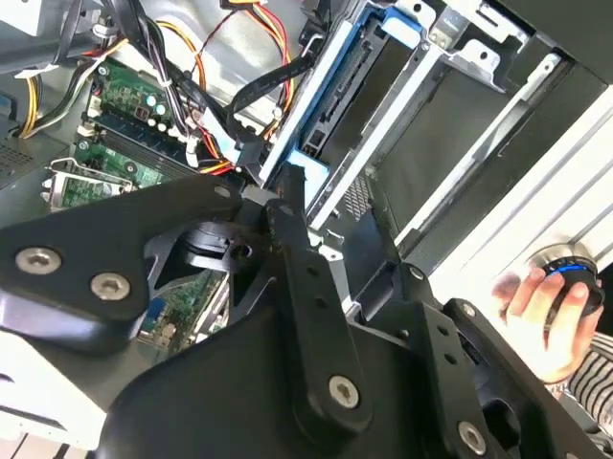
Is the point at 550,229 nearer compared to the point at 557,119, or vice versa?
the point at 557,119

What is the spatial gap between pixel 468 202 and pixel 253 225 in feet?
0.38

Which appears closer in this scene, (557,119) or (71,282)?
(71,282)

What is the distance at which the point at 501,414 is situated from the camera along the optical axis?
92mm

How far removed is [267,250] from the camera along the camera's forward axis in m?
0.11

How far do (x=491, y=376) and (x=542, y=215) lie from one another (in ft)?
1.14

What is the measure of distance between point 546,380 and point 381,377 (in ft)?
1.48

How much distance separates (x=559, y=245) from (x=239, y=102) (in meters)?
0.37

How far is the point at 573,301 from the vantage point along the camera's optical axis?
0.35 m

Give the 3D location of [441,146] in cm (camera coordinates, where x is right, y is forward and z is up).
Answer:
(9.1, 25.2, 5.4)

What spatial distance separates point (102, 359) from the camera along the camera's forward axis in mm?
63

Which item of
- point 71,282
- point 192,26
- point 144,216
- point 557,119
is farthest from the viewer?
point 192,26

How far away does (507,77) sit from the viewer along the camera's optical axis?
0.16m

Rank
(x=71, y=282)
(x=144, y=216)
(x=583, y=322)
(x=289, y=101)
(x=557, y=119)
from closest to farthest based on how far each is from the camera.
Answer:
(x=71, y=282) < (x=144, y=216) < (x=557, y=119) < (x=289, y=101) < (x=583, y=322)

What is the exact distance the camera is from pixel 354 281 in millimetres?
136

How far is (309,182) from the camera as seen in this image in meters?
0.20

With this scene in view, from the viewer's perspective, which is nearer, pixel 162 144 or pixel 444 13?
pixel 444 13

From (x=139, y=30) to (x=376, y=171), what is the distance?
8.66 inches

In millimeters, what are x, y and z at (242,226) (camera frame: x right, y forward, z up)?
(-18, 110, 0)

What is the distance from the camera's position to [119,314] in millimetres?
61

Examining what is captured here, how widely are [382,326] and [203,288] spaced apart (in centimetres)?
33.3

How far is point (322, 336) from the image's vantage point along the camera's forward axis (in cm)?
7.2

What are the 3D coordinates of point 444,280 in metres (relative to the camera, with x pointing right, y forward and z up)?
(0.159, 0.429, -0.060)
